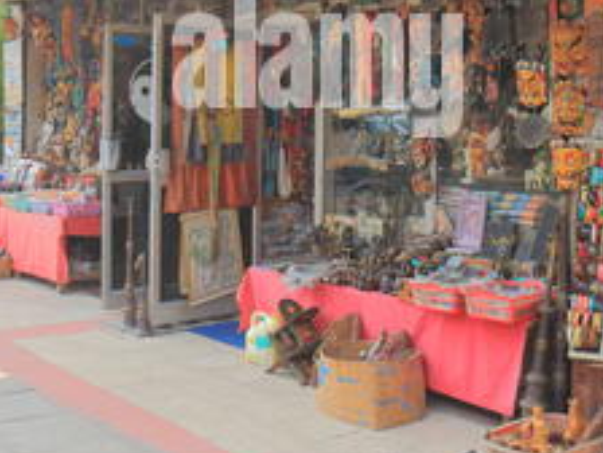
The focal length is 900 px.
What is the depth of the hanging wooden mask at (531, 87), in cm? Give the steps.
Edges: (530, 60), (532, 109)
Real size ~ 29.7 cm
Apparent size = sqrt((532 - 530)**2 + (109 - 60)**2) = 49 px
Distance = focal length * real size / apparent size = 900 * 29.7 / 49 = 545.5 cm
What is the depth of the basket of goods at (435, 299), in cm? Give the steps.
Edges: (407, 291), (464, 302)
Real size ~ 32.5 cm
Apparent size = sqrt((464 - 407)**2 + (302 - 291)**2) = 58 px
Distance = focal length * real size / apparent size = 900 * 32.5 / 58 = 504.3 cm
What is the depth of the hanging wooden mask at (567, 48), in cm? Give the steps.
Edges: (567, 19), (567, 78)
Real size ~ 33.2 cm
Apparent size = 78 - 19 = 59 px
Distance = focal length * real size / apparent size = 900 * 33.2 / 59 = 506.4 cm
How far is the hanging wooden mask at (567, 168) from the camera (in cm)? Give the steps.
Edges: (570, 146), (570, 190)
Real size ~ 24.6 cm
Apparent size = 190 - 146 = 44 px
Distance = focal length * real size / apparent size = 900 * 24.6 / 44 = 503.2 cm
